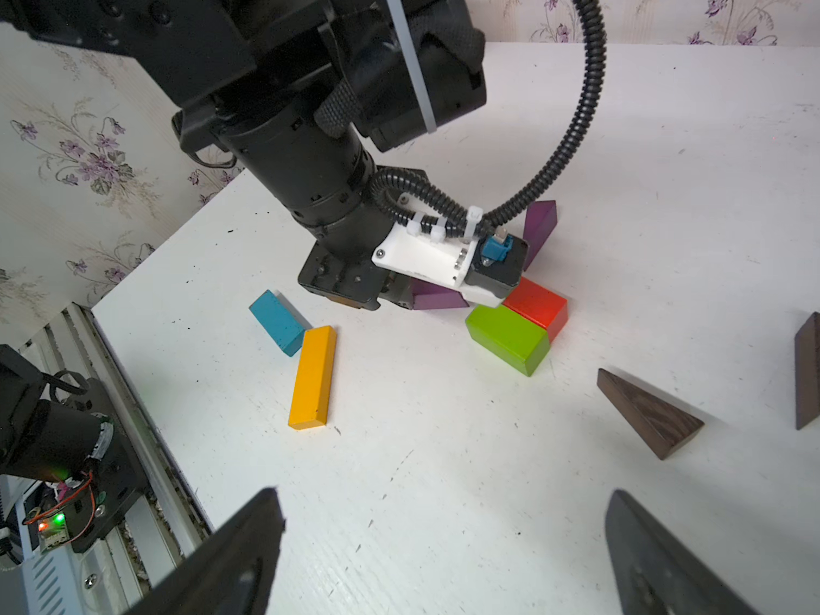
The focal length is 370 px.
Prompt: Tell me whether the jaws would still fall short of the red block seen at (530, 300) once pushed 50 centimeters along their axis. Write 1 for yes and 0 for no.
Response: 0

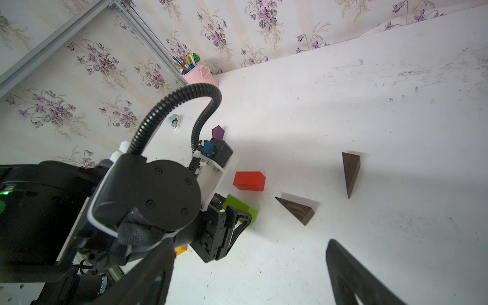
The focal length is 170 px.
Prompt: Tell me whether the jaws would still fall short of the red block once pushed 50 centimeters along their axis. Write 1 for yes and 0 for no.
Response: 0

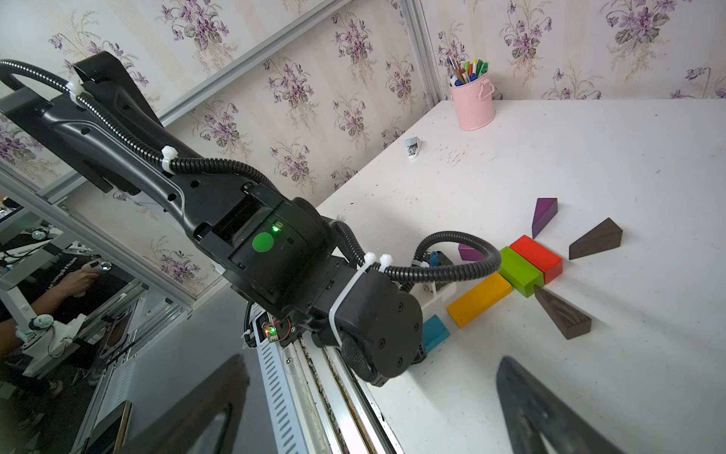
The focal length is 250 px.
Prompt: Tell me whether the jaws would still fall short of the yellow block seen at (480, 298) once pushed 45 centimeters along their axis. Write 1 for yes and 0 for no.
Response: 0

